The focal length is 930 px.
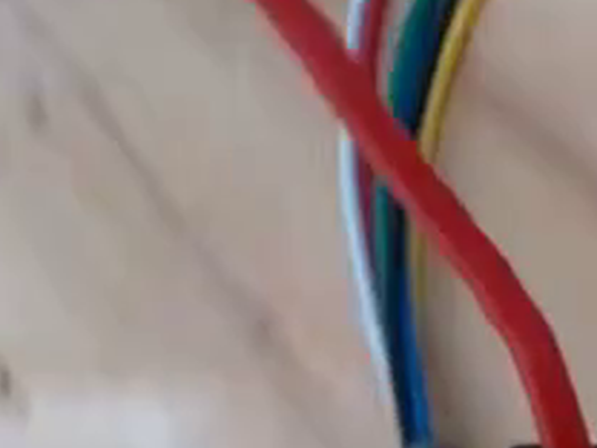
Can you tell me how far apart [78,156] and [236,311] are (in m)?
0.12

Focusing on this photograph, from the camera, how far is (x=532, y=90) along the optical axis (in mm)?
242

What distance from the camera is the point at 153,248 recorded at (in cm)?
35.9

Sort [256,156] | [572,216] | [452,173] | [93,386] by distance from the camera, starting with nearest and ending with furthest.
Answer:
1. [572,216]
2. [452,173]
3. [256,156]
4. [93,386]

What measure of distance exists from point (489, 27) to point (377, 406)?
112mm

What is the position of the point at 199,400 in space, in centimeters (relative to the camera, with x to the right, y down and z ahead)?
(-3.3, 6.2, 33.2)

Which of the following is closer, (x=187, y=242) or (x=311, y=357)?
(x=311, y=357)

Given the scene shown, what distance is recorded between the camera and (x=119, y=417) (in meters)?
0.37

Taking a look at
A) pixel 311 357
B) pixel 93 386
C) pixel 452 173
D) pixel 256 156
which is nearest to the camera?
pixel 452 173

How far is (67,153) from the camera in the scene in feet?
1.33

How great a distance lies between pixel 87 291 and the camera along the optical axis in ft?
1.27

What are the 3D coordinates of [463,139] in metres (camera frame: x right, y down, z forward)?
(0.046, -0.023, 0.257)

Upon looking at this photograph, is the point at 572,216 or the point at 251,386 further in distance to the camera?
the point at 251,386

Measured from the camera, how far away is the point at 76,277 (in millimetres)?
396

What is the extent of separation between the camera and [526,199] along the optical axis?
0.786 feet

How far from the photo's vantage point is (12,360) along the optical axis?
0.43 m

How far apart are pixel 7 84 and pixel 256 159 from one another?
0.571ft

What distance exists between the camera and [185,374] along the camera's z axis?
1.112 ft

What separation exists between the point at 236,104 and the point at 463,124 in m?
0.10

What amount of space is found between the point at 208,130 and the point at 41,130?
111mm

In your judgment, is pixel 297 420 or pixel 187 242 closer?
pixel 297 420

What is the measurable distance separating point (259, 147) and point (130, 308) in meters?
0.09

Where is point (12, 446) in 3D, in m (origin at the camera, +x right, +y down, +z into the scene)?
(-0.121, 0.097, 0.423)
